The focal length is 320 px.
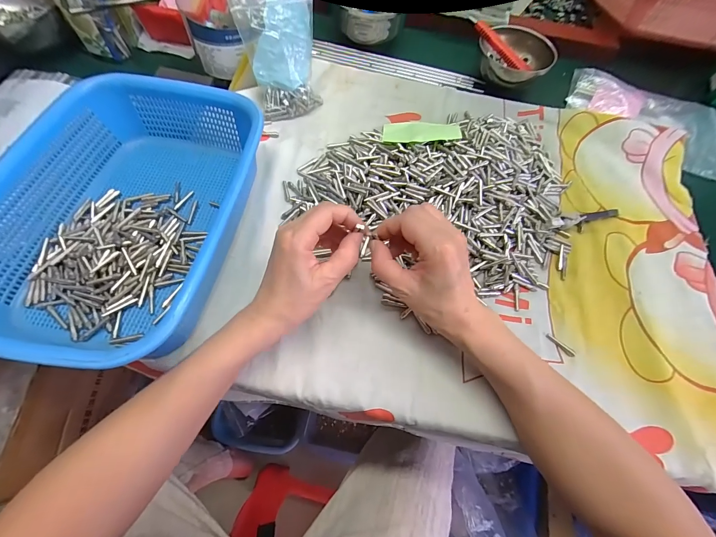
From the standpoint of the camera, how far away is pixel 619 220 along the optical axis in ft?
1.235

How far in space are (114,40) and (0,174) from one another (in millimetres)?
280

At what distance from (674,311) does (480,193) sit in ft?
0.749

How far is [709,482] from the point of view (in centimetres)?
26.1

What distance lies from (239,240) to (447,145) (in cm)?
26.3

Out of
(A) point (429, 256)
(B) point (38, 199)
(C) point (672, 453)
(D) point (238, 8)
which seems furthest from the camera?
(D) point (238, 8)

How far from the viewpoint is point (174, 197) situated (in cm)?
35.2

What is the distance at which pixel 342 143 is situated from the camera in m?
0.409

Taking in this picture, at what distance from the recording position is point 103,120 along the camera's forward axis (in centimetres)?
34.7

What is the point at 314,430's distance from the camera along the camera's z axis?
2.825ft

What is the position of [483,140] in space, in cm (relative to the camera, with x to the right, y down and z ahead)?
(15.2, -15.5, 38.2)

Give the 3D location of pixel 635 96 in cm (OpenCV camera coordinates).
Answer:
(40.1, -24.9, 45.7)

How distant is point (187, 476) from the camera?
23.21 inches

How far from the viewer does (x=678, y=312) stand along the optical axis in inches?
12.72

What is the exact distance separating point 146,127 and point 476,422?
0.475m

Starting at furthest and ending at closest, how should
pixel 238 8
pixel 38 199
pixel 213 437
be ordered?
pixel 213 437, pixel 238 8, pixel 38 199

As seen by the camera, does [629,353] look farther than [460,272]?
Yes

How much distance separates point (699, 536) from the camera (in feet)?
0.681

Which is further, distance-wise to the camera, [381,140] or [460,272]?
[381,140]

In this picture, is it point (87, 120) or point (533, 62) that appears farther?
point (533, 62)

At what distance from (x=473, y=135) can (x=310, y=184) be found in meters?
0.209

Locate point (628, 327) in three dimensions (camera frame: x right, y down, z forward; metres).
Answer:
(0.269, 0.058, 0.314)

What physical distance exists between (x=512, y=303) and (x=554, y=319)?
0.143 feet
